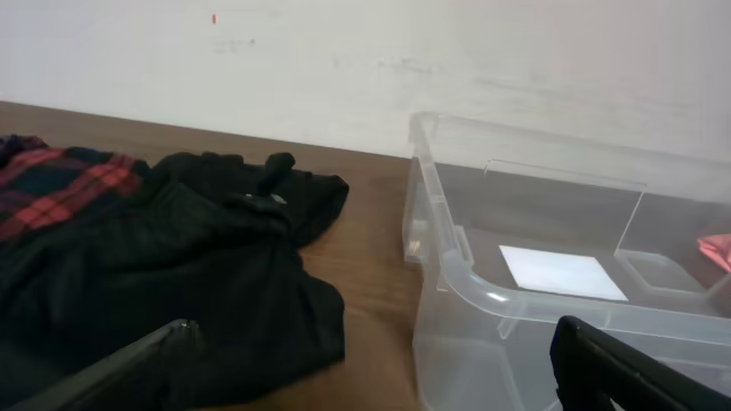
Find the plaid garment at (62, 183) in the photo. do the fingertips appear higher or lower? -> In the photo, the fingertips appear lower than the plaid garment at (62, 183).
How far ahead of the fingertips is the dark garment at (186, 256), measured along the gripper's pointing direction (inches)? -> It's 6.0in.
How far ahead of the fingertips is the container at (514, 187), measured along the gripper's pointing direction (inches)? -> It's 12.8in.
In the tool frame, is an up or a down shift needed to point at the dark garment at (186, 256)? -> To aim directly at the dark garment at (186, 256), the end effector must shift, in its own frame, down.
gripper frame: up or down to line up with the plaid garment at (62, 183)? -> In the gripper's frame, pointing straight at the plaid garment at (62, 183) requires the gripper to move down.
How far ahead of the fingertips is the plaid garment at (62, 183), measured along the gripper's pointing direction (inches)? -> It's 9.8in.
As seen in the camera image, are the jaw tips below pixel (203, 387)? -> No.
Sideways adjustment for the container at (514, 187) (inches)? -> Something like 6.7in to the right.
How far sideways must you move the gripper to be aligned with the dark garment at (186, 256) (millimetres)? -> For the dark garment at (186, 256): 131mm to the left.
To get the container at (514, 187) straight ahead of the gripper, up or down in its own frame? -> For pointing at the container at (514, 187), the required vertical shift in the tool frame is down.
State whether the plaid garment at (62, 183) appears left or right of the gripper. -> Pretty sure it's left.
